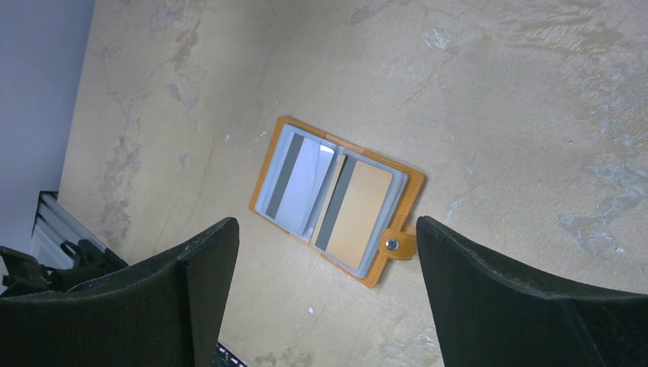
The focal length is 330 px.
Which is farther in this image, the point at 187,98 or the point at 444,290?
the point at 187,98

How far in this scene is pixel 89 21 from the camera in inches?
23.52

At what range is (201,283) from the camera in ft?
0.346

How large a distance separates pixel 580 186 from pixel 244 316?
0.324 meters

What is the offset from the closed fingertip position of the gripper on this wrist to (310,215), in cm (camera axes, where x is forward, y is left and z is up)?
(15.5, 1.6, -0.9)

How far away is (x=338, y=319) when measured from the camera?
0.298 metres

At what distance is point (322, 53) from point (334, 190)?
0.135m

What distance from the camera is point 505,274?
8.1cm

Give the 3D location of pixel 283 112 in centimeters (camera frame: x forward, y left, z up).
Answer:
(34.0, 4.8, 7.9)

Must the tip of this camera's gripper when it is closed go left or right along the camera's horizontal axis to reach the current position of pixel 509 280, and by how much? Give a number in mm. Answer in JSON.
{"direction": "right", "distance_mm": 44}

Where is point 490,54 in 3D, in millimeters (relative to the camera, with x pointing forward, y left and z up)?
(241, -118, 98)

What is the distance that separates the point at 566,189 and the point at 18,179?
32.40 inches

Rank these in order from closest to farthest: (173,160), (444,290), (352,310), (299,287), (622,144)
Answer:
(444,290) < (622,144) < (352,310) < (299,287) < (173,160)

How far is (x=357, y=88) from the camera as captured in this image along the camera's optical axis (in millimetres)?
297

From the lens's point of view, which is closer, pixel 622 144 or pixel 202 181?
pixel 622 144

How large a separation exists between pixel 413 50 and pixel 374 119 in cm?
6.4

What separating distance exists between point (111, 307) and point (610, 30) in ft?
0.944

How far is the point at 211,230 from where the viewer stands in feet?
0.407

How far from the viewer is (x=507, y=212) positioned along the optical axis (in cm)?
23.1

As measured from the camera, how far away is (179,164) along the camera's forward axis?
1.396 feet

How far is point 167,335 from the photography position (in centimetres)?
8.4

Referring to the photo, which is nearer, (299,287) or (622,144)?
(622,144)

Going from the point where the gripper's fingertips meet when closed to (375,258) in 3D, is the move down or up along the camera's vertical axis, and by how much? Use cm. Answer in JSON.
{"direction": "down", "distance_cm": 4.1}

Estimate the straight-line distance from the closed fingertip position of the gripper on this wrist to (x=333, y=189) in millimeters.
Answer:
144

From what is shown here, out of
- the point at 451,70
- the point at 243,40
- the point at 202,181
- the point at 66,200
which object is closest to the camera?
the point at 451,70

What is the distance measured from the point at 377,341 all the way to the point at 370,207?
11.3cm

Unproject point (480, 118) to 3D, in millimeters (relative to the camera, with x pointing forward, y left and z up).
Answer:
(243, -110, 52)
